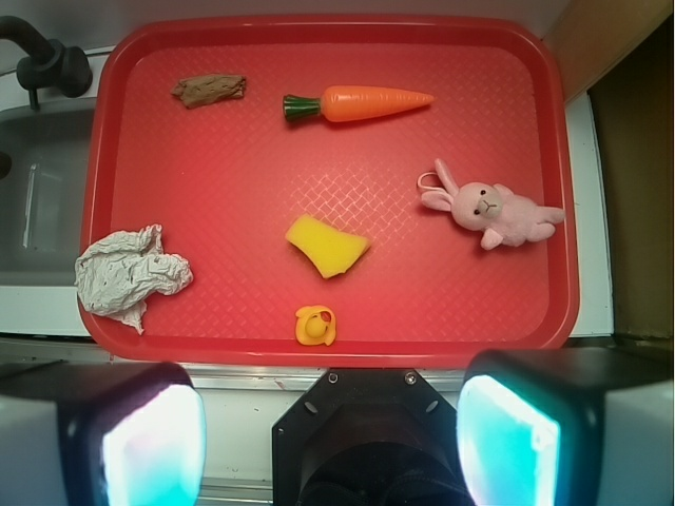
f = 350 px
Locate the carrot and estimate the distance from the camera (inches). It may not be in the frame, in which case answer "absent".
364,103, 13.3 inches

